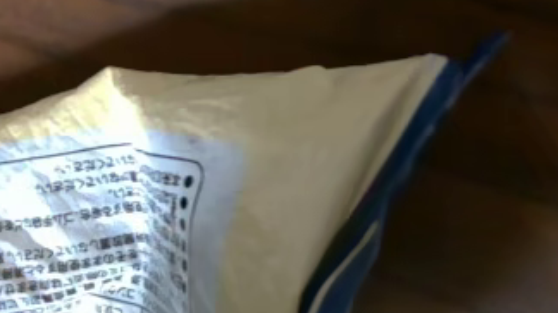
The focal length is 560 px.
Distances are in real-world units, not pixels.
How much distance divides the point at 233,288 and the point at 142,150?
30 millimetres

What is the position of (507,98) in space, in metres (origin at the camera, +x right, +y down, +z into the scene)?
(0.034, -0.009, 0.091)

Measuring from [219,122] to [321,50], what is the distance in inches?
0.84

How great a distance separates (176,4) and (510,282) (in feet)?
0.250

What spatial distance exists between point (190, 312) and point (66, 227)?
0.123 ft

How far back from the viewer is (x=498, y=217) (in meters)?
0.099

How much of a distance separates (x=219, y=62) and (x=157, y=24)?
14 mm

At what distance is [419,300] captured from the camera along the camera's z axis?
11.0 cm

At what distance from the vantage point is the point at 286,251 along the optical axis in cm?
8.4

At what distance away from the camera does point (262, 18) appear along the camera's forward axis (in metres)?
0.097

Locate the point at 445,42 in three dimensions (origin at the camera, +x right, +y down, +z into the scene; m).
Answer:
(0.025, -0.017, 0.090)

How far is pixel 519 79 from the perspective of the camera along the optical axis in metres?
0.090

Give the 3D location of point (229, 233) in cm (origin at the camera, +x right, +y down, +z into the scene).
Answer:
(-0.8, 1.2, 8.6)

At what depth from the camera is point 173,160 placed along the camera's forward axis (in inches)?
3.63

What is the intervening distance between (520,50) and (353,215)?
0.034 m

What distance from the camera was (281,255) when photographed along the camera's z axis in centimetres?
8.4

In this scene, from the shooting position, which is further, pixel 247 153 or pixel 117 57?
pixel 117 57

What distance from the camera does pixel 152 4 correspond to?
0.334 ft

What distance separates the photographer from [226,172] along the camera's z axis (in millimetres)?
88

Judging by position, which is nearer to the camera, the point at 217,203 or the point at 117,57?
the point at 217,203
